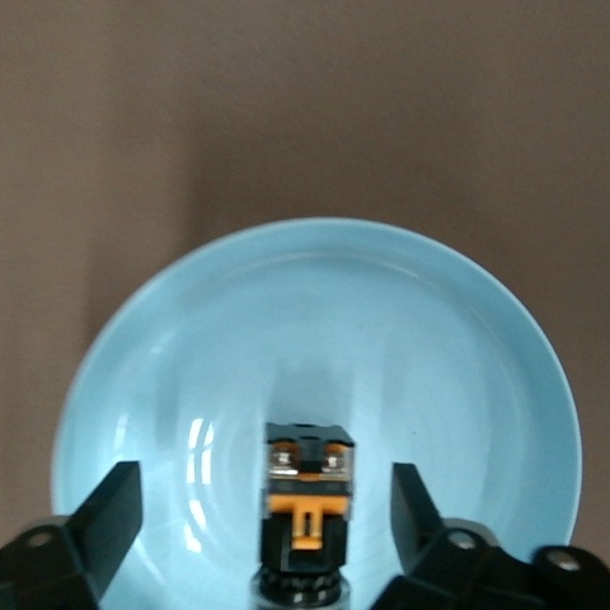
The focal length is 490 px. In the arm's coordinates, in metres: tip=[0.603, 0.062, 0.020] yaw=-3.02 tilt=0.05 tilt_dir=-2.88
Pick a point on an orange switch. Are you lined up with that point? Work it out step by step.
Orange switch: at (306, 510)
Where the gripper would land: (266, 496)
Offset right in the image ≈ 0.012 m
Offset up in the image ≈ 0.002 m
Image right, in the arm's axes = (cos(yaw), sin(yaw)) = (cos(-3.02), sin(-3.02)) = (-0.993, -0.121)
Image up, in the arm's axes = (-sin(yaw), cos(yaw)) = (0.121, -0.993)
Move = offset right · image right + offset up · image up = 0.012 · (-0.993, -0.121) + 0.002 · (0.121, -0.993) = (-0.012, -0.003) m
New position = tip + move = (0.603, 0.062) + (-0.012, -0.003) = (0.591, 0.059) m
Distance to move = √((-0.012)² + (-0.003)²) = 0.012 m
Lined up (within 0.02 m)? 0.012 < 0.02, so yes
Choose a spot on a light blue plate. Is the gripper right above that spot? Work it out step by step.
Light blue plate: at (433, 357)
Where the gripper would land: (266, 496)
Offset right in the image ≈ 0.064 m
Offset up in the image ≈ 0.042 m
Image right, in the arm's axes = (cos(yaw), sin(yaw)) = (cos(-3.02), sin(-3.02)) = (-0.993, -0.121)
Image up, in the arm's axes = (-sin(yaw), cos(yaw)) = (0.121, -0.993)
Move = offset right · image right + offset up · image up = 0.064 · (-0.993, -0.121) + 0.042 · (0.121, -0.993) = (-0.058, -0.049) m
New position = tip + move = (0.603, 0.062) + (-0.058, -0.049) = (0.545, 0.013) m
Distance to move = √((-0.058)² + (-0.049)²) = 0.076 m
Lined up (within 0.02 m)? 0.076 ≥ 0.02, so no
